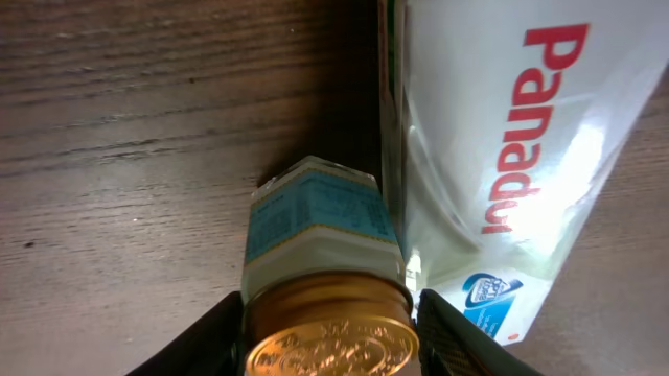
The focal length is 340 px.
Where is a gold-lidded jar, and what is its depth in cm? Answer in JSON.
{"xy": [328, 327], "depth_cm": 6.5}
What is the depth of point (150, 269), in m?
0.127
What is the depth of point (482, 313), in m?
0.104
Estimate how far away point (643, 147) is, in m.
0.113
